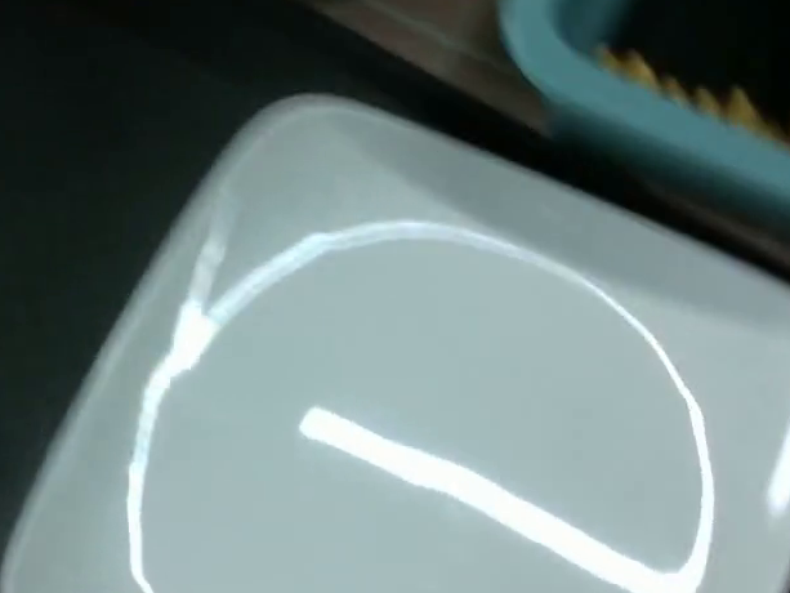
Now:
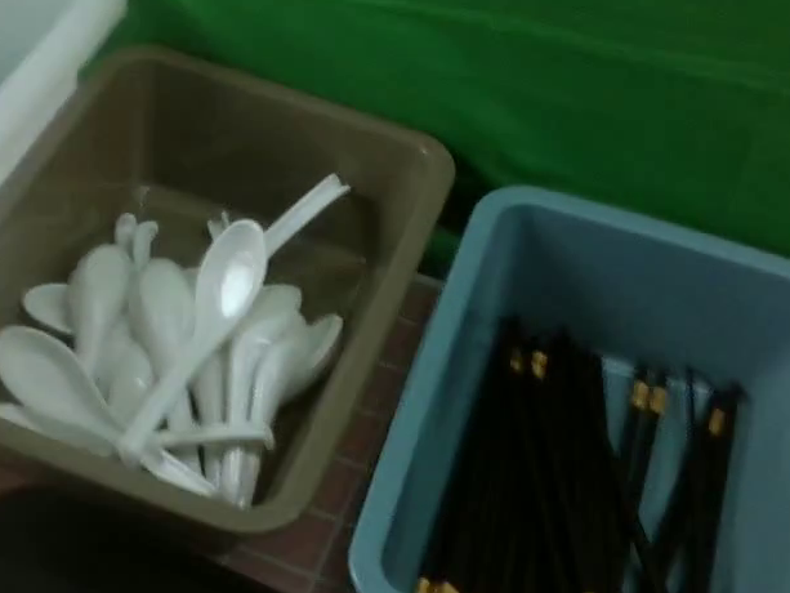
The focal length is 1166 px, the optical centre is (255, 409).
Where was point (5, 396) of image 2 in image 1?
out of view
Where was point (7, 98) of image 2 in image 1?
out of view
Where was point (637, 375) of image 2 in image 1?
out of view
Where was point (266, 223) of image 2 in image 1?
out of view
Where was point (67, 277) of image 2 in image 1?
out of view
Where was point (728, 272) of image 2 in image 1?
out of view
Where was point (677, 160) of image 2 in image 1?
out of view
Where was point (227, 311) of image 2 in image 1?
out of view
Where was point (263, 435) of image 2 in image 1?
out of view
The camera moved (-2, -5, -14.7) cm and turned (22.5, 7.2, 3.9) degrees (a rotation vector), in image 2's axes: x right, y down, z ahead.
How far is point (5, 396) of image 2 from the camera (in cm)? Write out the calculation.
Match in image 1: out of view, so can't triangulate
Depth by eye ≈ 65.0 cm
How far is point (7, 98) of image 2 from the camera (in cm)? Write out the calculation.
Match in image 1: out of view, so can't triangulate
Depth by eye ≈ 61.1 cm
